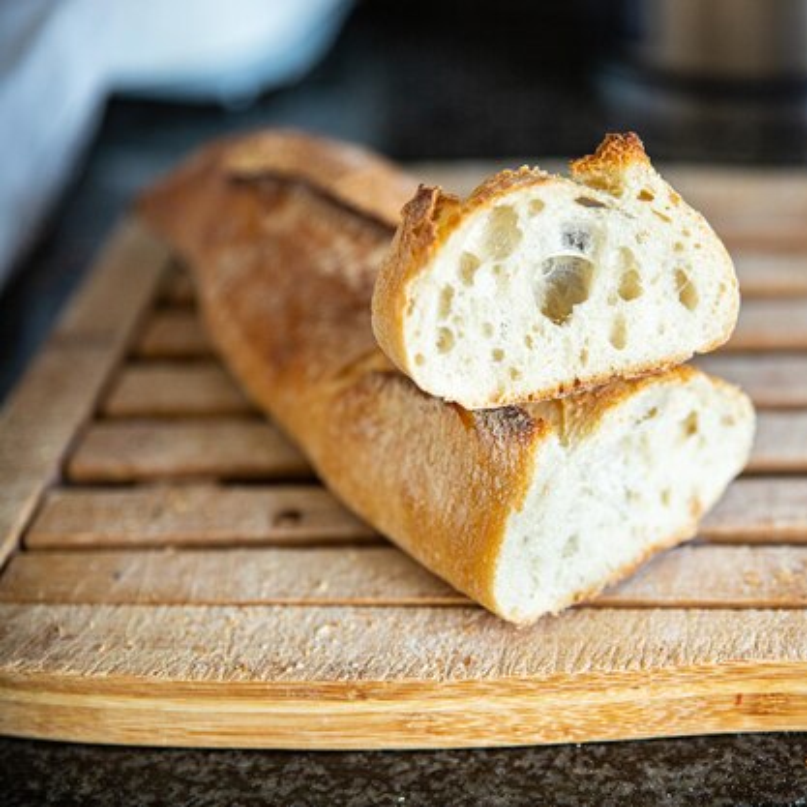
the spot at pixel (469, 550) depth from viewpoint (cm) = 48.3
the spot at pixel (29, 548) or the spot at pixel (773, 304) farther away = spot at pixel (773, 304)
depth at the baguette at (407, 440) (cm) = 50.2
the spot at pixel (446, 300) distance to camera (cm) = 46.3
